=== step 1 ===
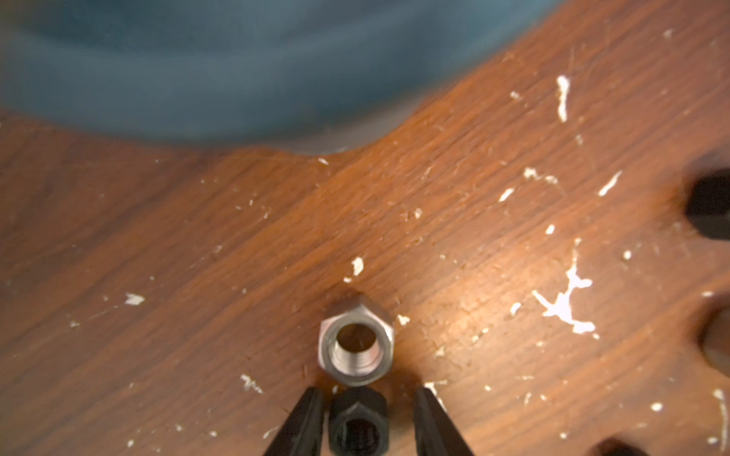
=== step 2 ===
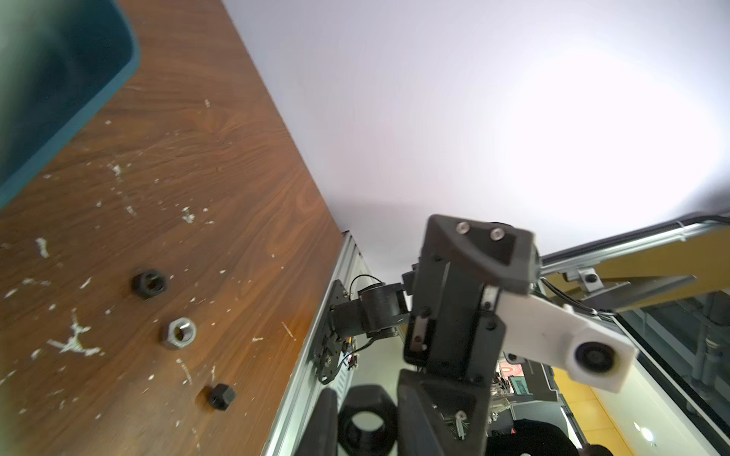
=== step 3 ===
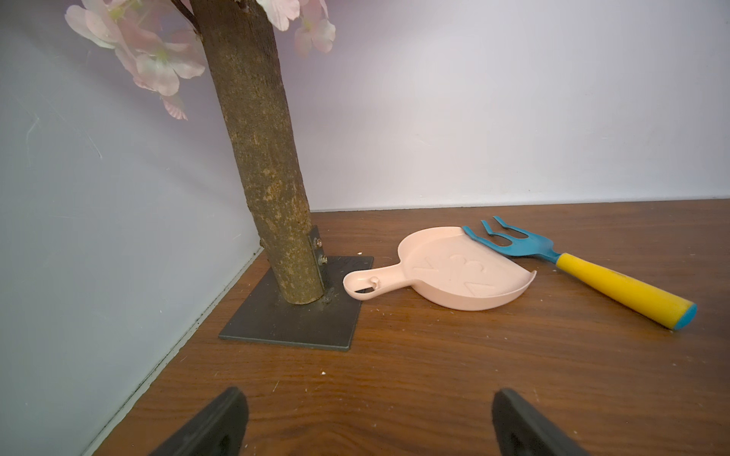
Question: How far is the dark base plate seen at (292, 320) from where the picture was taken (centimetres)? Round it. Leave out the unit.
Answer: 28

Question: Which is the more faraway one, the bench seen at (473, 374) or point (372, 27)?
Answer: point (372, 27)

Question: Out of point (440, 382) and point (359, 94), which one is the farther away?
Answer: point (359, 94)

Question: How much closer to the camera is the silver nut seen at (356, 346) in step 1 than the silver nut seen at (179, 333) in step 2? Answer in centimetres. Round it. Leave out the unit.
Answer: 14

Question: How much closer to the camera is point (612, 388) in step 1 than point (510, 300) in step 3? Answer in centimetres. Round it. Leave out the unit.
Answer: 16

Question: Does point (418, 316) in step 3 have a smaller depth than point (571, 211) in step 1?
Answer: no

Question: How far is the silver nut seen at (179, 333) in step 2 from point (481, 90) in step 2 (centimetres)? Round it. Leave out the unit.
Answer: 62

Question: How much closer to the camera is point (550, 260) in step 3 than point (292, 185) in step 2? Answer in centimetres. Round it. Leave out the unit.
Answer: 22

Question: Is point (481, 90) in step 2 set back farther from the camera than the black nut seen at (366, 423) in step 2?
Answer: yes

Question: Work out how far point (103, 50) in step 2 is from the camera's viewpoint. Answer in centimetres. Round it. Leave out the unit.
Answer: 22

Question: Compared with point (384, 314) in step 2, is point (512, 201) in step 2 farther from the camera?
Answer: yes

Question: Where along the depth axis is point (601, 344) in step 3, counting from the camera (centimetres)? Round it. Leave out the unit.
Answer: 22

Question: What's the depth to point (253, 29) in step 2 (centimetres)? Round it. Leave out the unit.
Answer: 53

